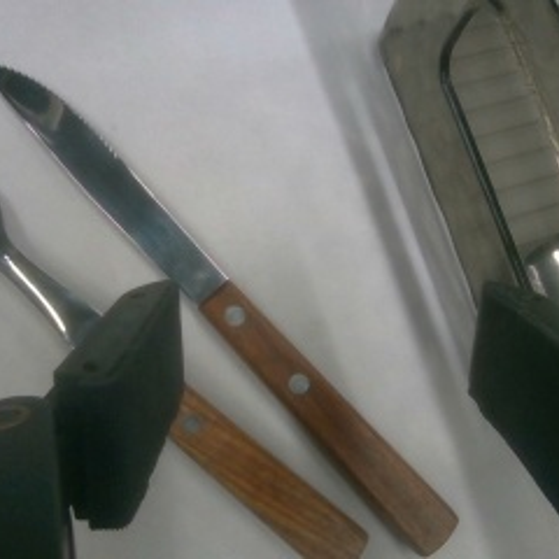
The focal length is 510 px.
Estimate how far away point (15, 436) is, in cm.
6.1
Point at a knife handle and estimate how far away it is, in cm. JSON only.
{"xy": [406, 504], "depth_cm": 14.4}
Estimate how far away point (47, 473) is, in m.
0.055
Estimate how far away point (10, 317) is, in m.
0.150
